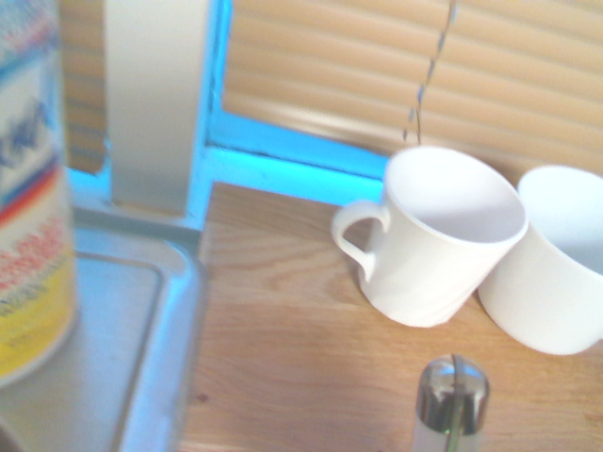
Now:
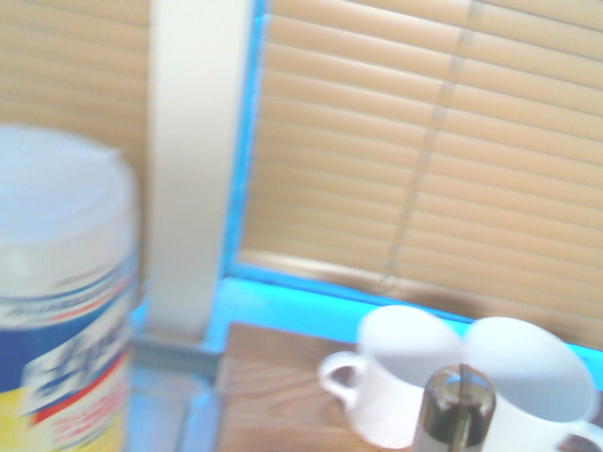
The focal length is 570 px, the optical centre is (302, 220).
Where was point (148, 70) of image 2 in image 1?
out of view
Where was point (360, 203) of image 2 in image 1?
[378, 30]
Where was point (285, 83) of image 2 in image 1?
out of view
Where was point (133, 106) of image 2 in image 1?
out of view
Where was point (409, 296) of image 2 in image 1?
hidden
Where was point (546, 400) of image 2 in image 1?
out of view
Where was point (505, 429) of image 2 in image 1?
[569, 300]
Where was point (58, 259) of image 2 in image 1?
out of view
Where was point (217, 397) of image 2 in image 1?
[198, 268]
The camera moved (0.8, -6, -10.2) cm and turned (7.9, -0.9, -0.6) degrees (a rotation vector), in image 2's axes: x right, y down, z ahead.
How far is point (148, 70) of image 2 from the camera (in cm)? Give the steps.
In image 1: out of view, so can't triangulate
Depth ≈ 45.1 cm
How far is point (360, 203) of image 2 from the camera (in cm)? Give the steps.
In image 1: (378, 30)
Lens distortion: small
With the camera's turn undone = (378, 30) rotated by (-7.9, 0.9, 0.6) degrees = (386, 114)
Shift in y = 114 - 203 = -89 px
Pixels from centre = 114 - 220 = -106 px
Depth = (focal length * move down - pixels from centre * move ahead) / shift = (570 * (-6) - (-106) * (-10.2)) / (-89) = (-3420 - 1081.2) / (-89) = -4501.2 / (-89) = 50.6 cm
